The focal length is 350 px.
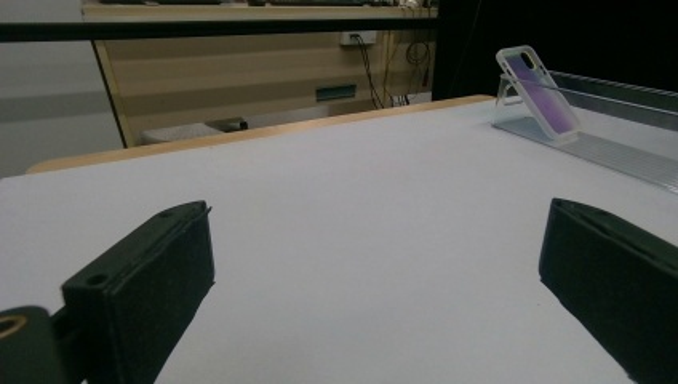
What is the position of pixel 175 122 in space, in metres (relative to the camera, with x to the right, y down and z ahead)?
(-0.653, -0.277, 1.373)

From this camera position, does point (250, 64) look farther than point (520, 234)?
Yes

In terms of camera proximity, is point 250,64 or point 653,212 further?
point 250,64

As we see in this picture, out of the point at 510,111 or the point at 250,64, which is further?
the point at 250,64

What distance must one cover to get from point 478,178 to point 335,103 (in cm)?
139.1

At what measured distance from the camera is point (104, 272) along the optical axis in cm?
5.9

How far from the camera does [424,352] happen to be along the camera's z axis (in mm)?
182

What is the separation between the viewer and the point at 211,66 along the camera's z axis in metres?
1.345

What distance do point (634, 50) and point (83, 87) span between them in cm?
168.8

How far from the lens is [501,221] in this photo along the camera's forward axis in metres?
0.292

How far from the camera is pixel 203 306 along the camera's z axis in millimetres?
207

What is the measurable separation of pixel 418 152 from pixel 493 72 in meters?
1.157

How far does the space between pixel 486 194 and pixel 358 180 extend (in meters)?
0.125

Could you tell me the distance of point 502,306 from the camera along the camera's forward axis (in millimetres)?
211

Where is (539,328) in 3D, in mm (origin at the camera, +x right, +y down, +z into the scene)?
(114, 78, 197)

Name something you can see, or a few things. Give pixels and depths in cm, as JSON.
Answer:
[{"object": "case", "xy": [538, 90], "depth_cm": 44.0}]

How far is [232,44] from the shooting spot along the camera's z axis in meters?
1.341

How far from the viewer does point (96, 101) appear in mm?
1189
